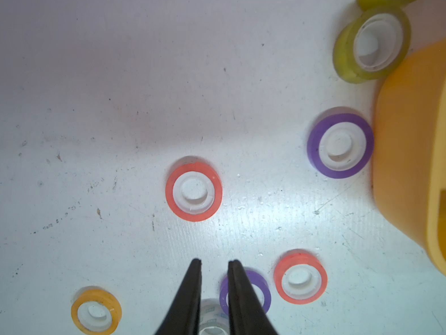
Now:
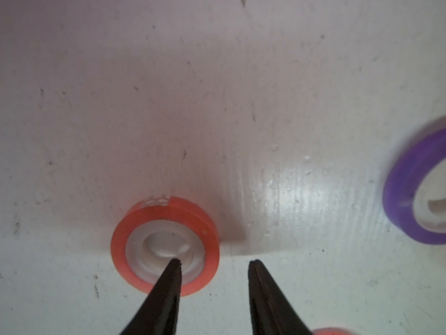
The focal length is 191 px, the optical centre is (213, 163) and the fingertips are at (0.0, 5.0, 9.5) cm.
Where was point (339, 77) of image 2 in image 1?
[271, 96]
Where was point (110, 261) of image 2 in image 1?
[162, 204]
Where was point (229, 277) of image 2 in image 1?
[229, 211]
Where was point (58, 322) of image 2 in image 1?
[128, 251]
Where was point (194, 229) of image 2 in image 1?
[208, 176]
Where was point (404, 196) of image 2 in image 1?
[314, 151]
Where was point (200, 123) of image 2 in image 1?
[209, 122]
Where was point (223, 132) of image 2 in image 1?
[220, 125]
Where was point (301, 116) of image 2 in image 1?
[256, 115]
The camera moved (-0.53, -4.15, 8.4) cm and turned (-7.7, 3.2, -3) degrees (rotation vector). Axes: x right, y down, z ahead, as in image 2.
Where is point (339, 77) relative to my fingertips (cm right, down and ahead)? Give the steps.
Match in image 1: (271, 96)
Lens distortion: small
Corrected for the turn = (271, 96) rotated by (7.7, -3.2, 3) degrees = (267, 70)
Shift in x = 267 - 339 = -72 px
Pixels from centre = 267 - 213 = 54 px
Depth = (focal length * move right - pixels from centre * move ahead) / shift = (191 * (-0.53) - 54 * 8.4) / (-72) = (-101.23 - 453.6) / (-72) = -554.83 / (-72) = 7.7 cm
Right of the camera ≈ 5.1 cm
Down from the camera ≈ -3.2 cm
From the fingertips = (right, down, depth) - fingertips = (5.1, -3.2, 7.7) - (0.0, 5.0, 9.5) = (5.1, -8.2, -1.8) cm
Would the fingertips close on that exact spot? no
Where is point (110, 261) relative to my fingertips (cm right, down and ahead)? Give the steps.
Match in image 1: (162, 204)
Lens distortion: small
Corrected for the turn = (162, 204) rotated by (7.7, -3.2, 3) degrees = (150, 175)
Shift in y = 175 - 261 = -86 px
Pixels from centre = 175 - 163 = 12 px
Depth = (focal length * move down - pixels from centre * move ahead) / shift = (191 * (-4.15) - 12 * 8.4) / (-86) = (-792.65 - 100.8) / (-86) = -893.45 / (-86) = 10.4 cm
Right of the camera ≈ -5.6 cm
Down from the camera ≈ 5.0 cm
From the fingertips = (right, down, depth) - fingertips = (-5.6, 5.0, 10.4) - (0.0, 5.0, 9.5) = (-5.6, 0.0, 0.9) cm
Would the fingertips close on that exact spot? no
